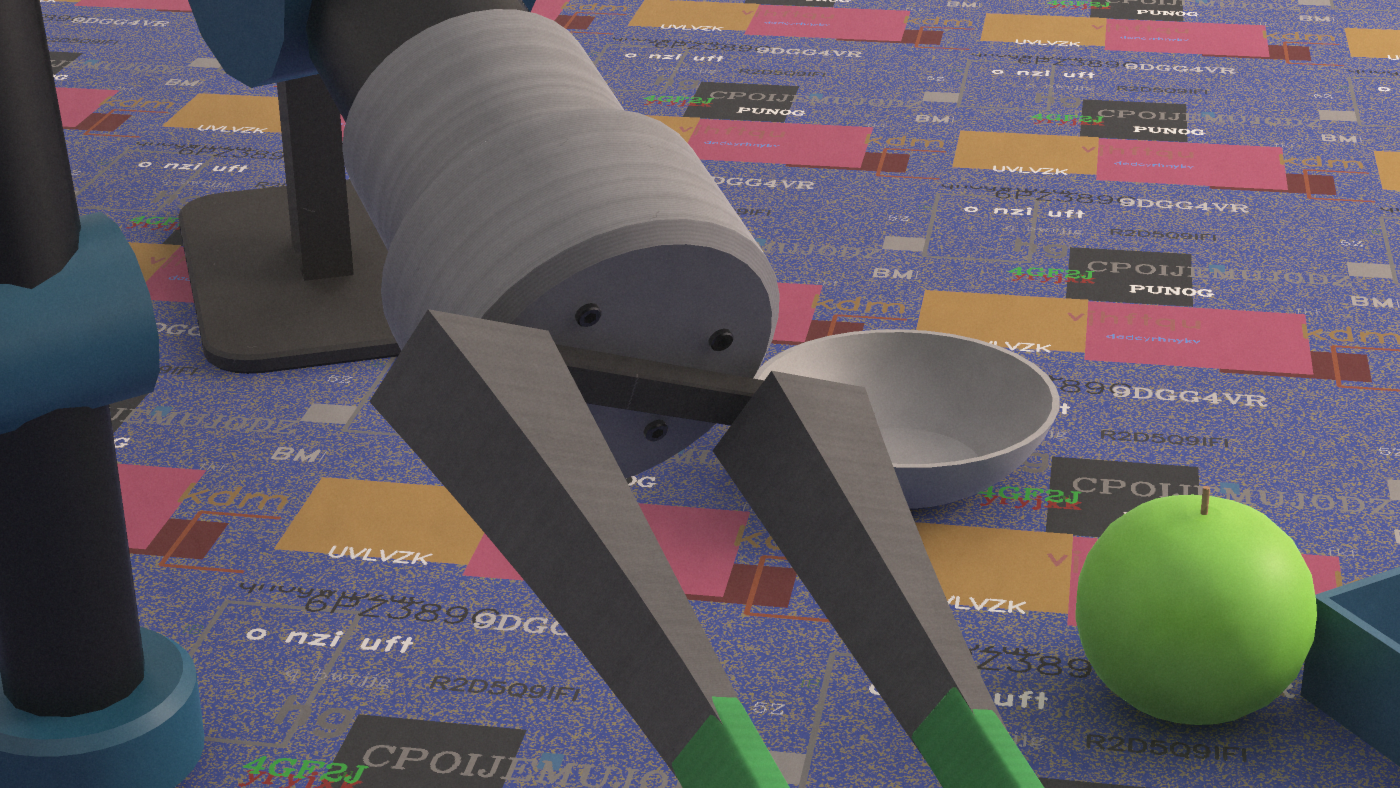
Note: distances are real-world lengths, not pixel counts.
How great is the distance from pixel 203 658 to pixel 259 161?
534mm

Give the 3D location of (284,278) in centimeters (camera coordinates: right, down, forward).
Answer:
(-20.9, -5.8, 116.7)

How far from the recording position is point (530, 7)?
0.55 metres

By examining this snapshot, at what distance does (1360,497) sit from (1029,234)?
1.012ft

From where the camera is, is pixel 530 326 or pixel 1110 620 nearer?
pixel 530 326

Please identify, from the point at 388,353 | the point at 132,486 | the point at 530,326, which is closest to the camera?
the point at 530,326

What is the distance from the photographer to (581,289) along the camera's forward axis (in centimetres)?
43.1

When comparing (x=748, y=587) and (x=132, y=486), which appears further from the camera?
(x=132, y=486)

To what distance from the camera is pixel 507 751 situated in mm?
815

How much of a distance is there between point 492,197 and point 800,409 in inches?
2.92

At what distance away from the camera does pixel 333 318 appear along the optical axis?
1.12 m

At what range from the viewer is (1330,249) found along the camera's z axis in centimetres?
121.1

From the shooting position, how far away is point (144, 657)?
807 mm

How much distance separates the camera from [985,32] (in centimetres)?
155.1

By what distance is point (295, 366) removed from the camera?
1093mm

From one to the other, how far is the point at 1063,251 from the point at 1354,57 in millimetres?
392

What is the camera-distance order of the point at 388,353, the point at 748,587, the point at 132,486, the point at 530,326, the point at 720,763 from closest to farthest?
the point at 720,763
the point at 530,326
the point at 748,587
the point at 132,486
the point at 388,353

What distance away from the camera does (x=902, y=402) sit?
1030mm

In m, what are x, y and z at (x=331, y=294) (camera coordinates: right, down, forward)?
(-0.182, -0.049, 1.148)

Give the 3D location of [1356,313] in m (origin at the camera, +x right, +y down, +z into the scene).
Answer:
(0.322, -0.039, 1.139)

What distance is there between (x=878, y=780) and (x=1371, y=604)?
19.2cm

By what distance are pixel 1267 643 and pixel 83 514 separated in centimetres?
39.4
